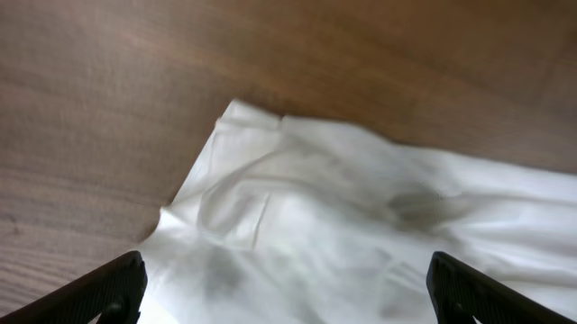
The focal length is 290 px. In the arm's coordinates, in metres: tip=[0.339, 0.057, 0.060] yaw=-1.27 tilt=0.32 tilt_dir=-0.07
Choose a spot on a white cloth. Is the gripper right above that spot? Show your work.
White cloth: at (309, 219)
Going straight down, the gripper lands at: (272, 202)
Offset right in the image ≈ 0.021 m
Offset up in the image ≈ -0.011 m
Image right, in the arm's axes = (cos(yaw), sin(yaw)) = (cos(-1.27), sin(-1.27)) = (0.296, -0.955)
Image up, in the arm's axes = (-sin(yaw), cos(yaw)) = (0.955, 0.296)
Move = offset right × image right + offset up × image up = 0.021 × (0.296, -0.955) + (-0.011) × (0.955, 0.296) = (-0.004, -0.023) m
Goal = tip + move = (0.339, 0.057) + (-0.004, -0.023) = (0.335, 0.034) m
Length of the move = √((-0.004)² + (-0.023)²) = 0.023 m
Lined up (within 0.02 m)? 0.023 ≥ 0.02, so no
